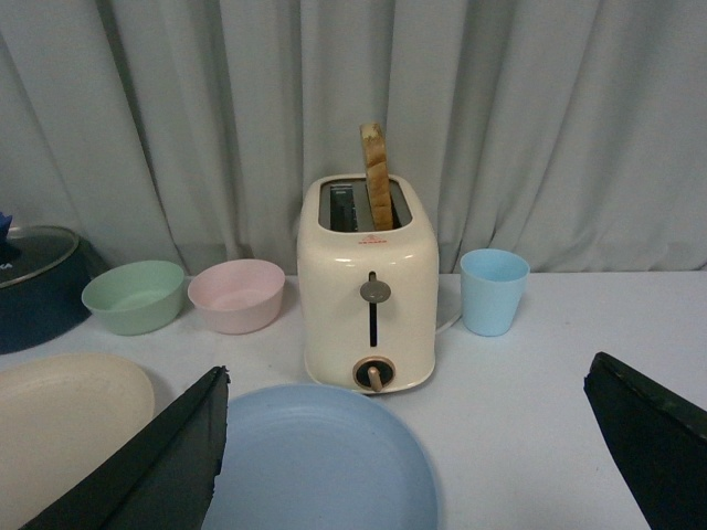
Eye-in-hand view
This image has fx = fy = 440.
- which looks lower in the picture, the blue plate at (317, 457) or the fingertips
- The blue plate at (317, 457).
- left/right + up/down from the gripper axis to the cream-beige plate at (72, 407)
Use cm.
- 28.4 cm to the left; 25.9 cm down.
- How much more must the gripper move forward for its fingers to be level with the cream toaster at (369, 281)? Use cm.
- About 22.7 cm.
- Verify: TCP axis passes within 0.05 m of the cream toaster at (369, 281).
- No.
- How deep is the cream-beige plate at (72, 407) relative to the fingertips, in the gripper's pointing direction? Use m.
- About 0.224 m.
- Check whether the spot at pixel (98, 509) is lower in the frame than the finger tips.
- Yes.
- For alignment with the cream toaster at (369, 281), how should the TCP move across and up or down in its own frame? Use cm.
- 0.4 cm to the right; 11.5 cm down.
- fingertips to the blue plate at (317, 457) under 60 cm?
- Yes.
